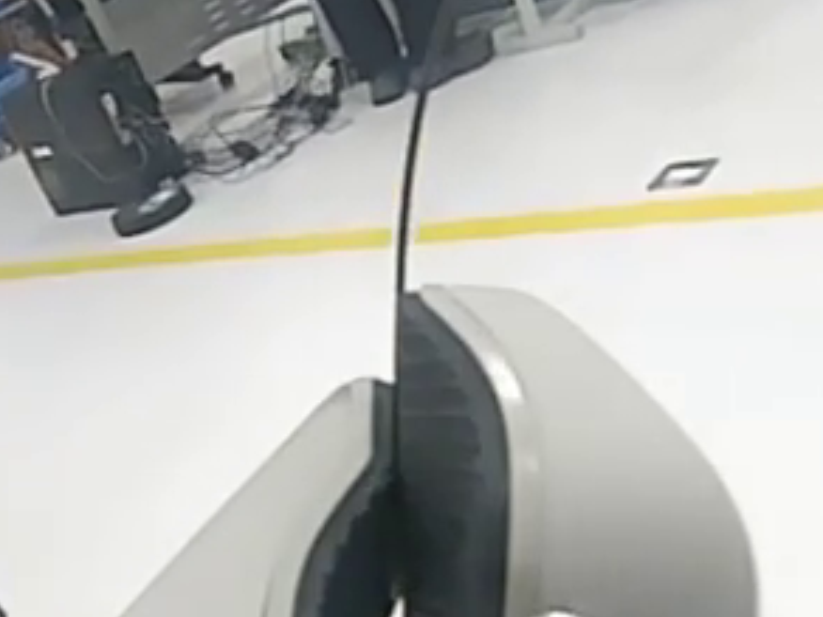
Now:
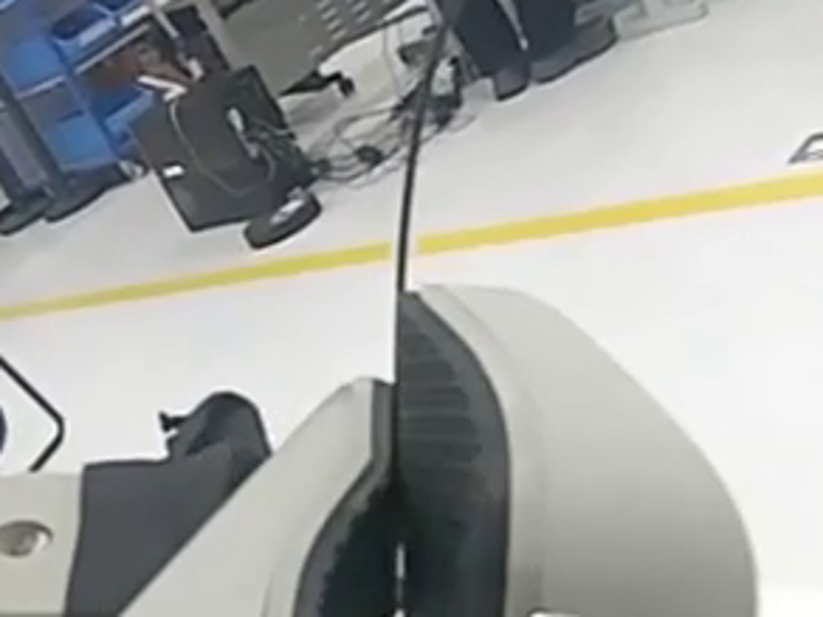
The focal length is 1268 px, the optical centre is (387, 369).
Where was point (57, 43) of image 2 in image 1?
out of view
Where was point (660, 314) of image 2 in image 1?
hidden
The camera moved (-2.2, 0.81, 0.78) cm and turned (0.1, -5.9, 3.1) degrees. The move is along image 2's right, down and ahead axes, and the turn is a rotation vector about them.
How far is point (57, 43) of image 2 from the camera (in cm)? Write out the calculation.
Match in image 1: out of view, so can't triangulate
Depth ≈ 492.0 cm
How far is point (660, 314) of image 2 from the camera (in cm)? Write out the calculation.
Match in image 1: hidden, so can't triangulate
Depth ≈ 224.6 cm
